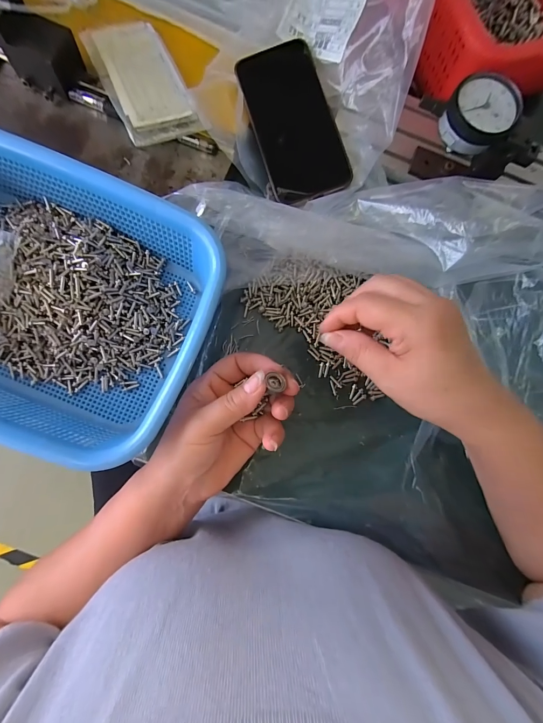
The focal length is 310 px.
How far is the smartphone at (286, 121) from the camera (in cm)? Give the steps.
Edges: (269, 47), (317, 197)
Real size parallel to the image plane ≈ 15.5 cm
Size in the image = √((317 - 269)² + (197 - 47)²) = 157 px
Depth = focal length × real size / size in the image = 310 × 15.5 / 157 = 30.6 cm
